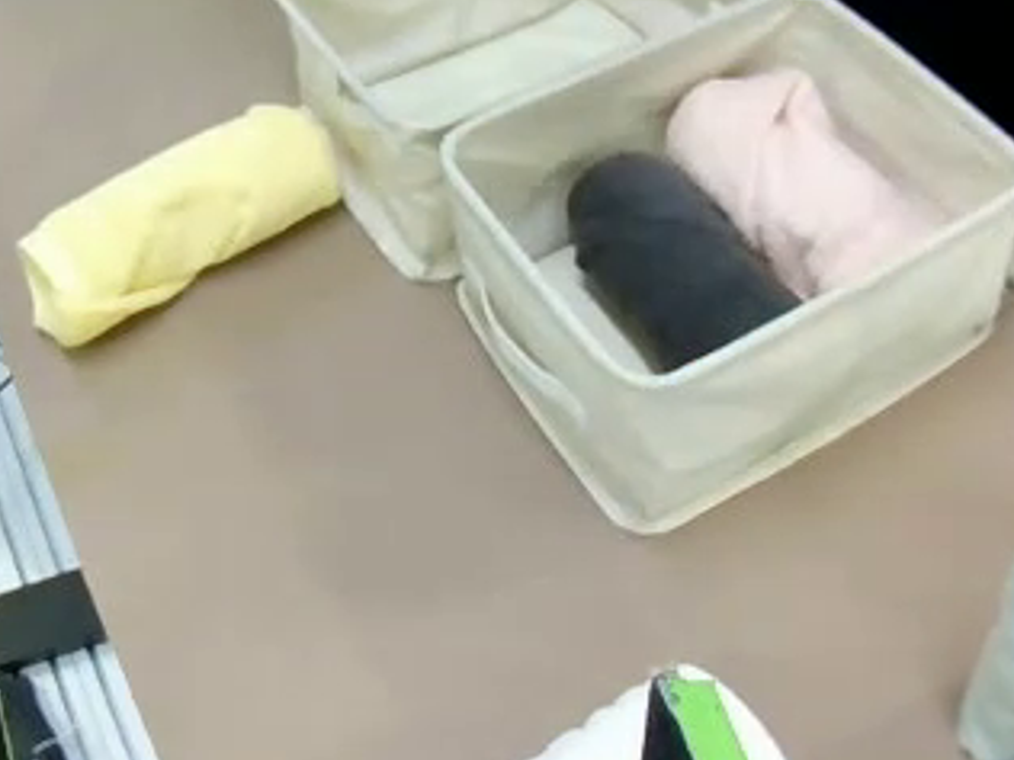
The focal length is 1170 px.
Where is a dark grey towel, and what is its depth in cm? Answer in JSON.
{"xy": [669, 261], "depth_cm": 64.7}
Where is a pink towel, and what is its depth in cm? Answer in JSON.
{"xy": [755, 139], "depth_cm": 67.2}
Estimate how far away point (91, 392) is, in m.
0.76
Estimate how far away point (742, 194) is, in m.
0.67
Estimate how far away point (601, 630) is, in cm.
60.1
